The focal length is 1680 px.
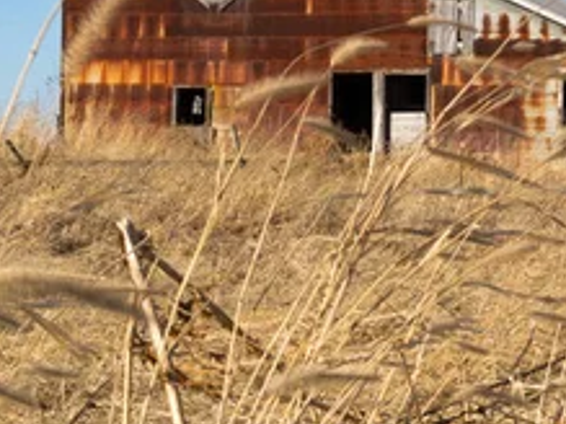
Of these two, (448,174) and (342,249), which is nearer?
(342,249)

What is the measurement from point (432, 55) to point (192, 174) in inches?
311

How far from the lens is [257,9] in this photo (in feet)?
72.5

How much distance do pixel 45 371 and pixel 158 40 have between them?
2035cm

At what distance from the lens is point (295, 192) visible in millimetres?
14327

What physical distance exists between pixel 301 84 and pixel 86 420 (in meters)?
2.25

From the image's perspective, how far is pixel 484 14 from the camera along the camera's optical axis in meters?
21.4

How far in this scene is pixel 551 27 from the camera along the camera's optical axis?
845 inches

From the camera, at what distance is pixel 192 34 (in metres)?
22.5

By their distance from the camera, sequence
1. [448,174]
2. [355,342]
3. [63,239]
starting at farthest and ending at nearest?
[448,174] > [63,239] > [355,342]

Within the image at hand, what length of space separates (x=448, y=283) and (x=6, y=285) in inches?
51.3

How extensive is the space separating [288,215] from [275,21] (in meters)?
9.32

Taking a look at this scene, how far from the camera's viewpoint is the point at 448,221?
309 centimetres

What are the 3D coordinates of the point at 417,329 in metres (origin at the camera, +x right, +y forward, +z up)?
(0.22, 2.80, -0.20)

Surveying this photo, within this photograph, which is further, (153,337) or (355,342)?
(355,342)

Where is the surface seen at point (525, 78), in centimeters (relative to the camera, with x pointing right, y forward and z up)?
(43, 299, 24)

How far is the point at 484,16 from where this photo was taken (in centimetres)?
2142

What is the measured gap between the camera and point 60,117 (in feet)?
75.1

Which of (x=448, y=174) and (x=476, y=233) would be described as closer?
(x=476, y=233)

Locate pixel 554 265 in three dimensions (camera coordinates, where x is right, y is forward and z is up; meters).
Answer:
(1.33, 8.25, -0.26)

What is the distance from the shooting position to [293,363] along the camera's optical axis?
260cm

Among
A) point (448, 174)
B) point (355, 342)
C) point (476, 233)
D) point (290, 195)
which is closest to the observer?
point (476, 233)

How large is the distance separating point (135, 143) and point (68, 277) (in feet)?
56.1
